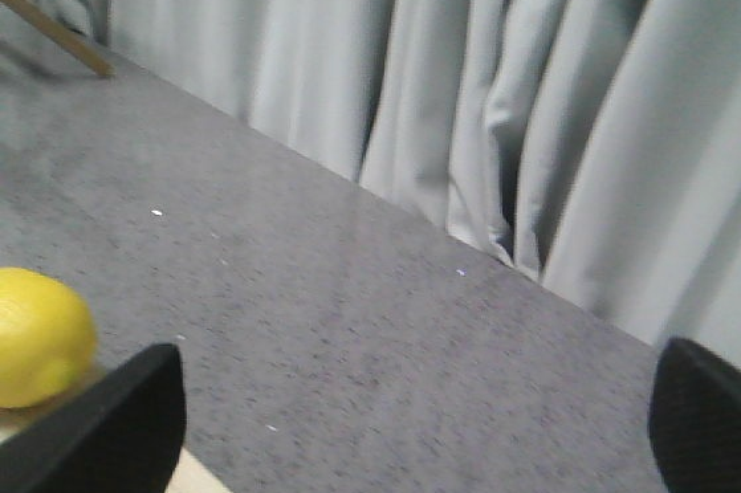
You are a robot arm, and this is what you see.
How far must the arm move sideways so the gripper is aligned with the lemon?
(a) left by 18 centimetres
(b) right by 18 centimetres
(a)
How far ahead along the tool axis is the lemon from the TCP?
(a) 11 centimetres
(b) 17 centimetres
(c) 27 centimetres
(b)
